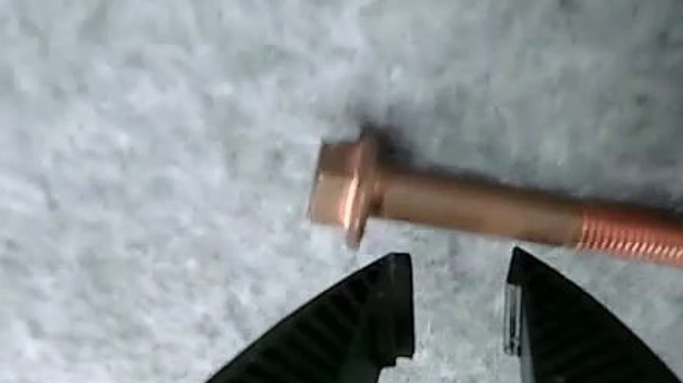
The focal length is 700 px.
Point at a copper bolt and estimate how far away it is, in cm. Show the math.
Pixel: (506, 206)
Opposite edges: (312, 184), (674, 210)
Size in the image = sqrt((674 - 312)**2 + (210 - 184)**2) = 363 px
True size ~ 7.1 cm
Depth = focal length * true size / size in the image = 700 * 7.1 / 363 = 13.7 cm
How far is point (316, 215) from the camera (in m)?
0.127
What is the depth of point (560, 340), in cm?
10.6
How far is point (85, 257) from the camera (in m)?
0.141
